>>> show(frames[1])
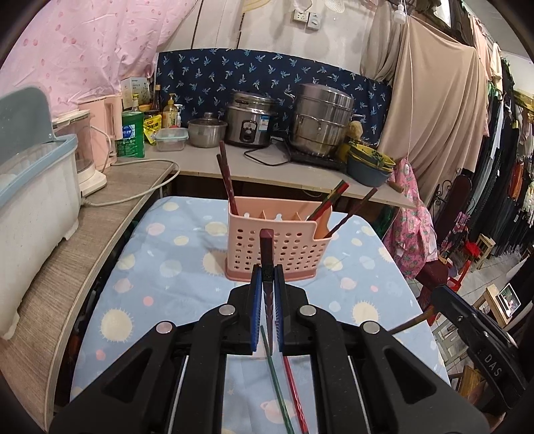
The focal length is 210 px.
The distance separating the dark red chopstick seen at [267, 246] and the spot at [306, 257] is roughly 0.275 m.
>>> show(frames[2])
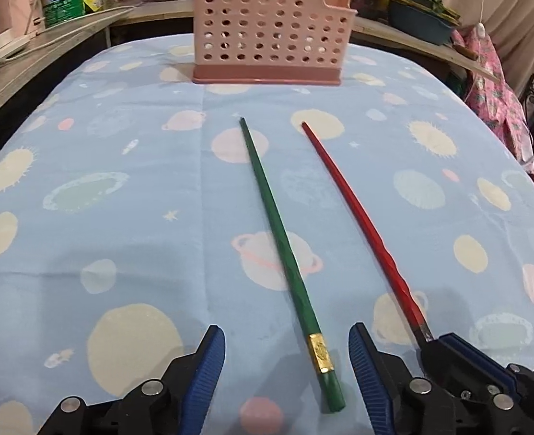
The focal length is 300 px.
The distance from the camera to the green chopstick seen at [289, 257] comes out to 0.167 m.
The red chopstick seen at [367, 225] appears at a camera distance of 0.189 m.
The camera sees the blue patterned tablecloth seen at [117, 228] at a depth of 0.176 m.
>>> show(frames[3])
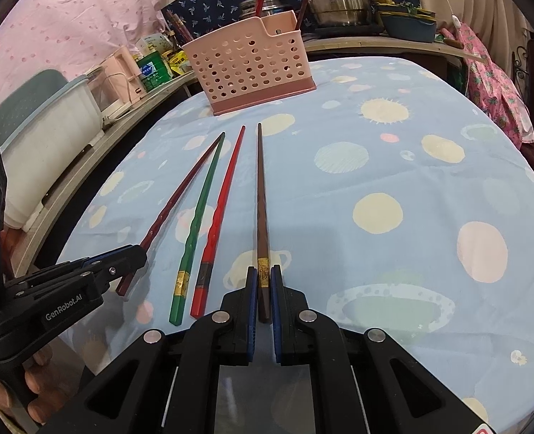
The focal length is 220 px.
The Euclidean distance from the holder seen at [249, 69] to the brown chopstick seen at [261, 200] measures 0.251 m.
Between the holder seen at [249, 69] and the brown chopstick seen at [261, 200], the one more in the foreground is the brown chopstick.
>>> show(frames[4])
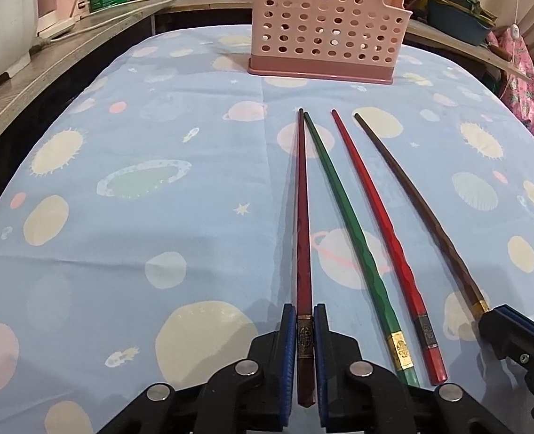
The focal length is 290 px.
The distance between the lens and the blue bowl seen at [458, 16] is 0.553 m.
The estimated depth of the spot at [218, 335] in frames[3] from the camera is 0.070 m.
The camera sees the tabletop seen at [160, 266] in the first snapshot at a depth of 0.359 m.
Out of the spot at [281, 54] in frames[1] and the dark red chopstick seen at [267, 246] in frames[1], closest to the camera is the dark red chopstick seen at [267, 246] in frames[1].
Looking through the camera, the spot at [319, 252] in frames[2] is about 0.174 m away.
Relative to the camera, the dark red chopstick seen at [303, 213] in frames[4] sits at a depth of 0.177 m.
